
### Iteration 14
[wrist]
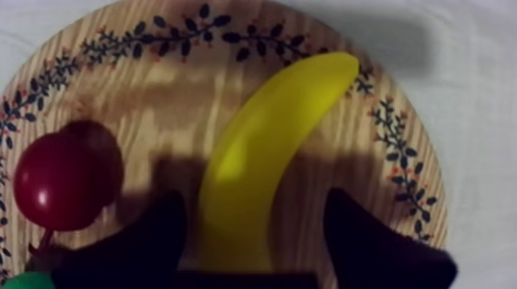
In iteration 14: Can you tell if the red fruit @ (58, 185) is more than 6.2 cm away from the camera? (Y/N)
Y.


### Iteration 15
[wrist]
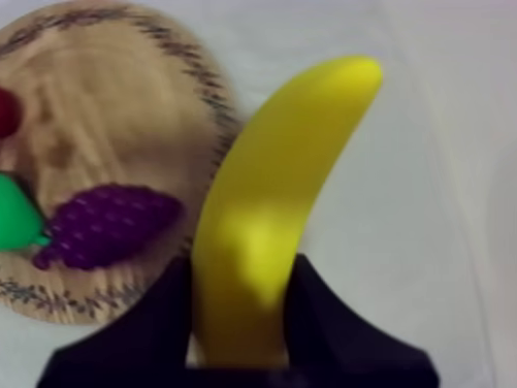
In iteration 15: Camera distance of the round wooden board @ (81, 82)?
About 33.3 cm.

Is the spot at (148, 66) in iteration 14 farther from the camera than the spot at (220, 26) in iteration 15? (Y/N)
N.

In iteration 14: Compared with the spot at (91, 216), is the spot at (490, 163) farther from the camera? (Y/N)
Y.

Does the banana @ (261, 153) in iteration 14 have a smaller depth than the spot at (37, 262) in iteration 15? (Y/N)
Y.

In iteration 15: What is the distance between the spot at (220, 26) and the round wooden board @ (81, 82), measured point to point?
About 14.5 cm.

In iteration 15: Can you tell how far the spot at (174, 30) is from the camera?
About 34.9 cm.

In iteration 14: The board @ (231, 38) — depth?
About 13.2 cm.

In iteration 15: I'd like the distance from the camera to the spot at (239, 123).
About 35.5 cm.

